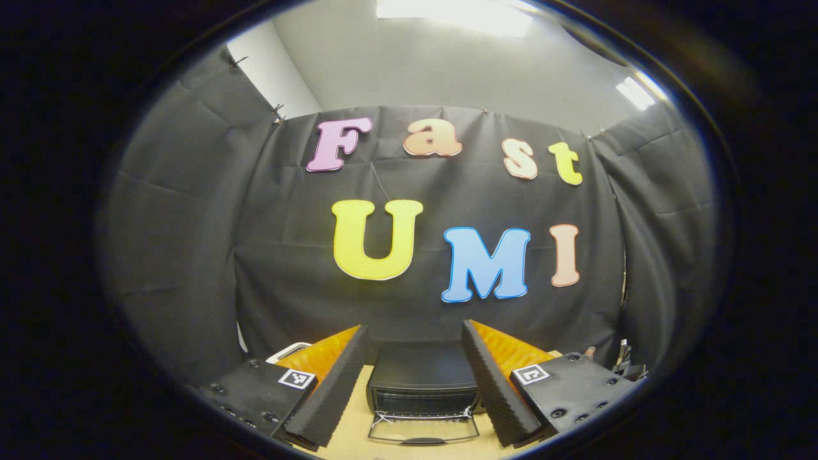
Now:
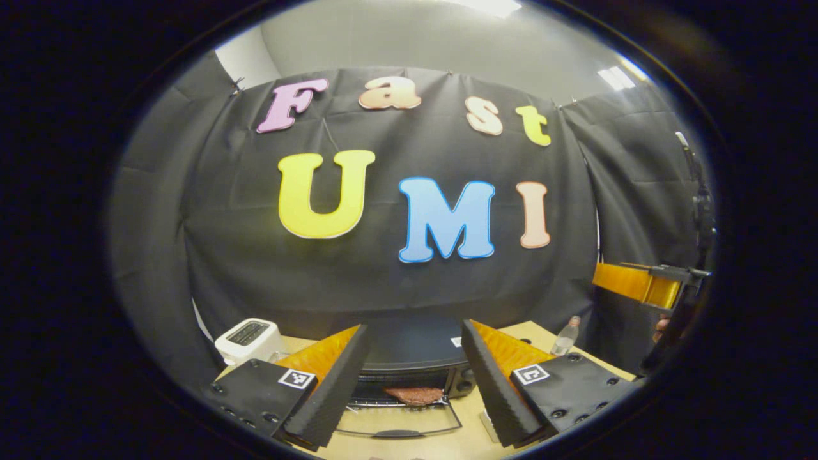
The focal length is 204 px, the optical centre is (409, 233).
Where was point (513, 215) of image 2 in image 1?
[546, 258]
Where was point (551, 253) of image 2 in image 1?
[579, 290]
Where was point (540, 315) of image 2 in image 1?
[565, 345]
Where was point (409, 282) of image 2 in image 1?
[449, 319]
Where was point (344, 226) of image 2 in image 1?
[395, 271]
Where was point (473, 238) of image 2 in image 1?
[509, 281]
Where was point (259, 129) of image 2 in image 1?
[309, 167]
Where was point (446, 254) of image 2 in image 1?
[483, 295]
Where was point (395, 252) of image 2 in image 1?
[438, 293]
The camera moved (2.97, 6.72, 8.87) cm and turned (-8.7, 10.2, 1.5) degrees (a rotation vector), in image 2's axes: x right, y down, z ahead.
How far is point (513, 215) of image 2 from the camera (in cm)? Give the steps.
Match in image 1: (546, 258)
Lens distortion: too large to triangulate
Depth by eye ≈ 76.8 cm
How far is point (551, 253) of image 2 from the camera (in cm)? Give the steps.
Match in image 1: (579, 290)
Lens distortion: too large to triangulate
Depth by eye ≈ 80.7 cm
